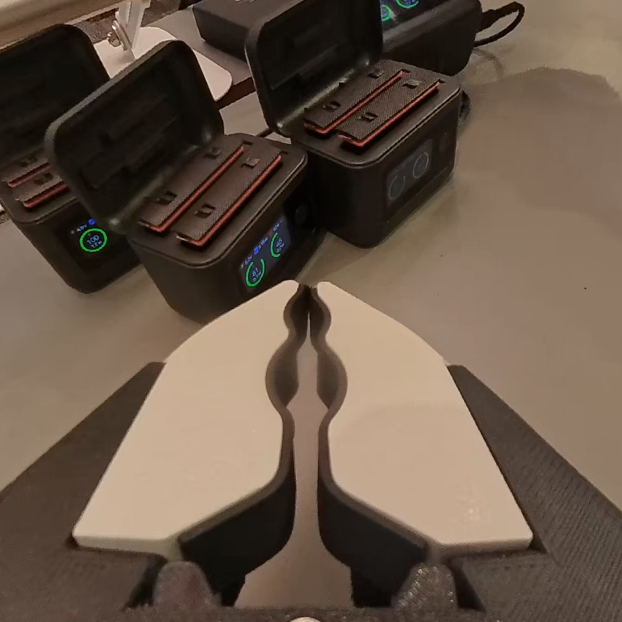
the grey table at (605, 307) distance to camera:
193 mm
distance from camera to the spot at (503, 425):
82 mm
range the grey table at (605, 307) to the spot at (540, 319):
26 mm
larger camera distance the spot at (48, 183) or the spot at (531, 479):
the spot at (48, 183)
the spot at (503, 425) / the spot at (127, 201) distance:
171 mm
